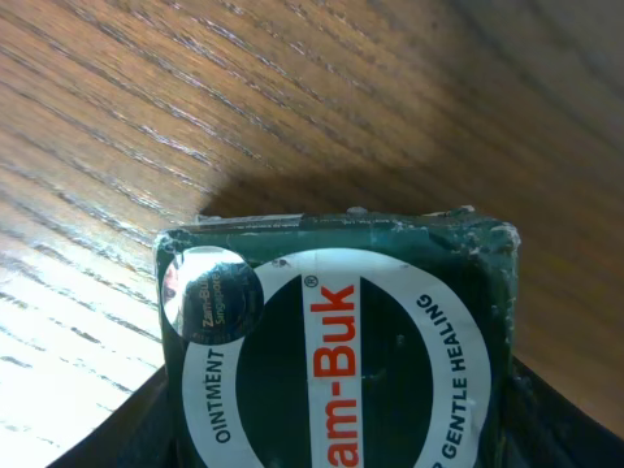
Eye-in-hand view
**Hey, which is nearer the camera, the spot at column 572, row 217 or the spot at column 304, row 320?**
The spot at column 304, row 320

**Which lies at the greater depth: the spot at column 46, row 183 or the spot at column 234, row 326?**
The spot at column 46, row 183

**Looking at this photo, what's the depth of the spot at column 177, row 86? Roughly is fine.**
Approximately 3 inches

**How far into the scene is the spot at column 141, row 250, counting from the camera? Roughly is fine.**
Approximately 4 inches

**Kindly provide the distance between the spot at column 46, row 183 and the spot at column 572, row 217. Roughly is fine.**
Approximately 5 inches

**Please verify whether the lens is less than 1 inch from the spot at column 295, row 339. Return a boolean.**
False

